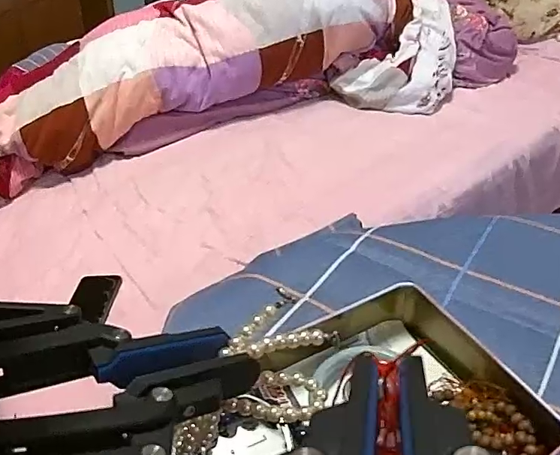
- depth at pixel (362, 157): 83 cm
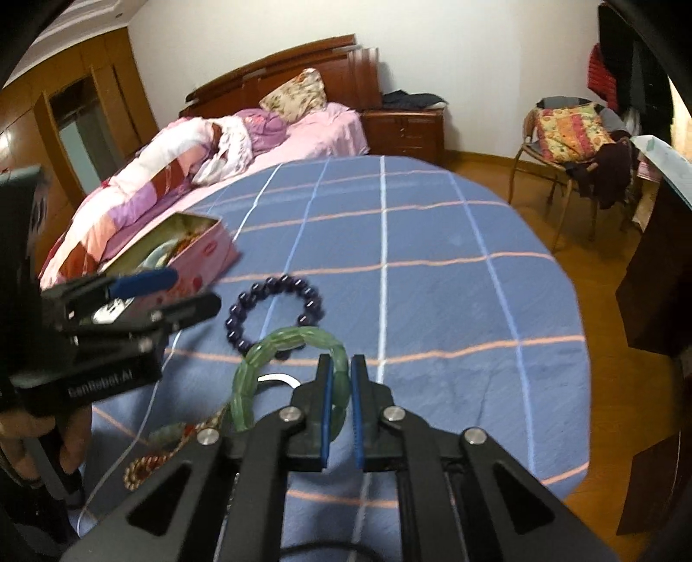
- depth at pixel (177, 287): 23 cm
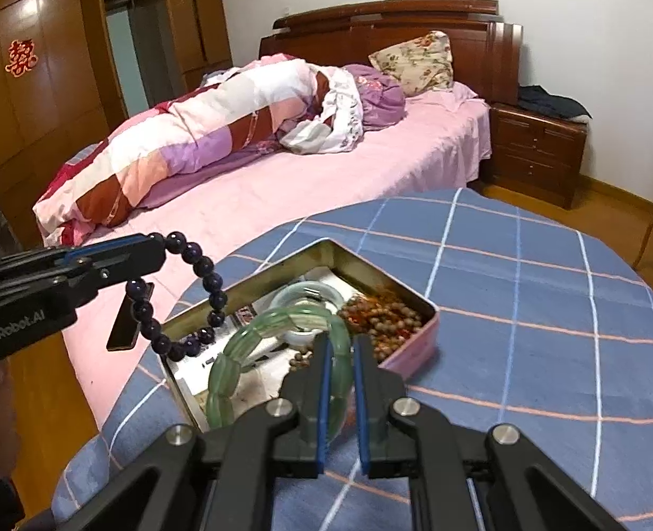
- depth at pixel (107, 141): 87 cm
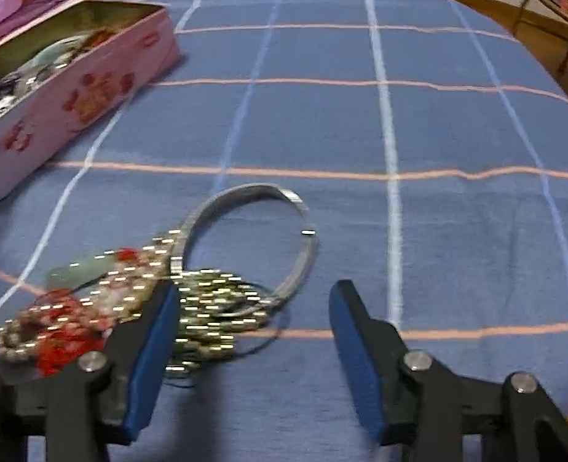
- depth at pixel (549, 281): 14 cm
